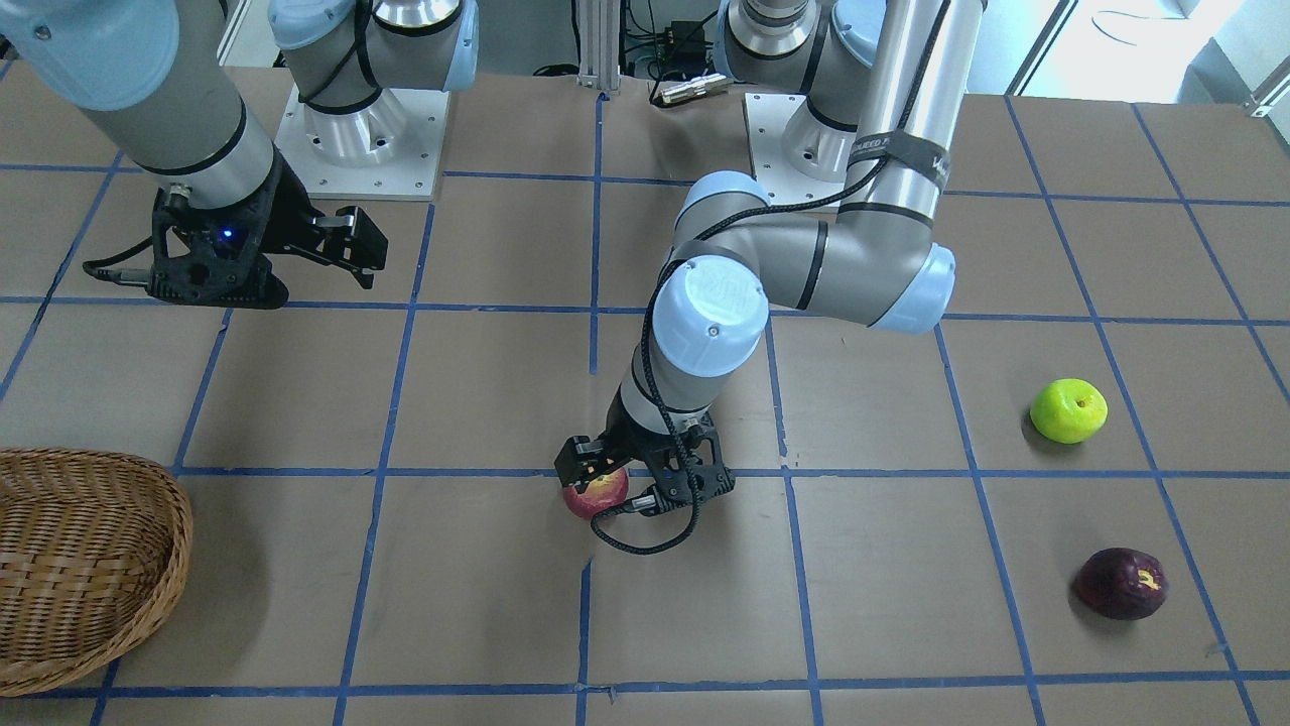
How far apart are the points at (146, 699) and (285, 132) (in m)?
0.80
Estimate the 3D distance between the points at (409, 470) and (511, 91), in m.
0.68
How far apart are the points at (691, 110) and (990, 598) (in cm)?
84.5
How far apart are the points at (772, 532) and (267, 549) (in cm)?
57.7
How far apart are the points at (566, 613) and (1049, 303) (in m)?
0.80
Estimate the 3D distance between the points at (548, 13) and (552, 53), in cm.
18.9
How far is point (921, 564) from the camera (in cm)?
81.6
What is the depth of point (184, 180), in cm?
43.1
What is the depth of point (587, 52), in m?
1.14
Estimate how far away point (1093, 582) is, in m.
0.78
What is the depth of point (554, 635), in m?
0.76
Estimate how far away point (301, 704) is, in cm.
71.4
